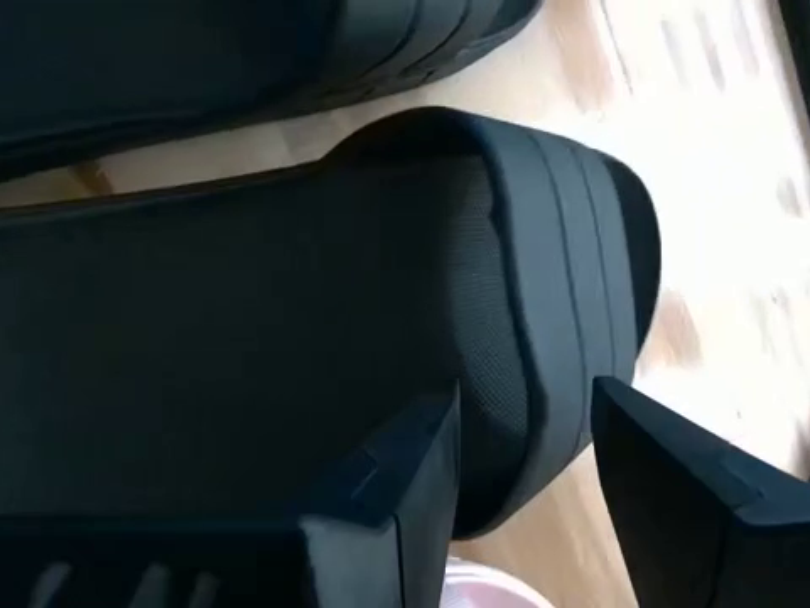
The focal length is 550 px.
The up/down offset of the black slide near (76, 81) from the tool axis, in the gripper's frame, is 0.06 m up.
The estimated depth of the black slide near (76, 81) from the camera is 0.10 m.
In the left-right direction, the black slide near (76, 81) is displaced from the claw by 0.09 m to the left.
